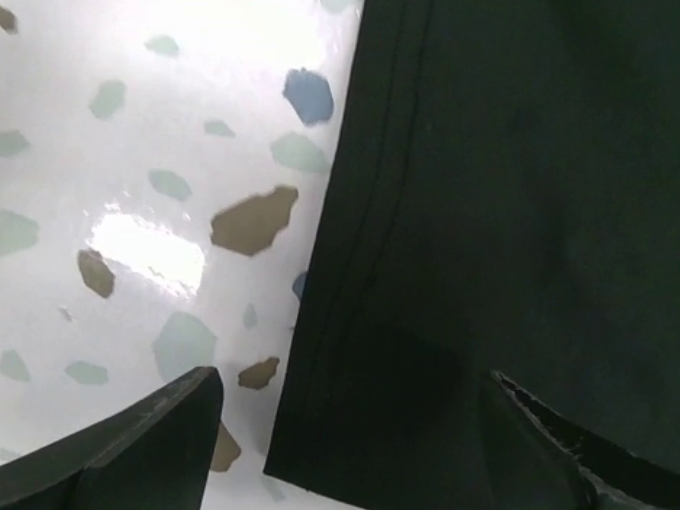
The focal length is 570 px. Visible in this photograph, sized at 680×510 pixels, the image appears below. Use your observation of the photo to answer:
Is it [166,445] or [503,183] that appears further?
[503,183]

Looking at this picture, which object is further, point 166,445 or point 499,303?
point 499,303

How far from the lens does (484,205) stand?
15.5 cm

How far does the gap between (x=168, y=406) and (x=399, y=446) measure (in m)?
0.078

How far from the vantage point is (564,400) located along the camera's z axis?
0.163m

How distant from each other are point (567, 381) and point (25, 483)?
0.139 metres

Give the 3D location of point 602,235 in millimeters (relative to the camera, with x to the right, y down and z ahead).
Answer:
(75, -6, 156)

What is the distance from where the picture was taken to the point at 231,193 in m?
0.156

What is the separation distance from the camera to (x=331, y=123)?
0.504 feet

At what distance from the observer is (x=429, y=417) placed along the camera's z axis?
6.44 inches

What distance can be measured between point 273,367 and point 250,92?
7.6 cm

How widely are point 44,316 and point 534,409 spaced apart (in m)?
0.132

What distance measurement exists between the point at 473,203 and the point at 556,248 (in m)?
0.027

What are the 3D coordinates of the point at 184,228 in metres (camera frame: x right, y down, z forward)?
(-0.042, -0.007, 0.157)

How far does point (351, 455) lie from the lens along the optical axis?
0.165 m

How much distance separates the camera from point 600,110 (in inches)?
5.98

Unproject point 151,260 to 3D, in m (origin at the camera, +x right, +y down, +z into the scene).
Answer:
(-0.051, 0.002, 0.158)

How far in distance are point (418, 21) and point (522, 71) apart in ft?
0.101

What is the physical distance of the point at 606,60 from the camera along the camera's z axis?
0.150 meters

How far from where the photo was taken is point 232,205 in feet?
0.513

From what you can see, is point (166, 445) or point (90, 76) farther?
point (90, 76)
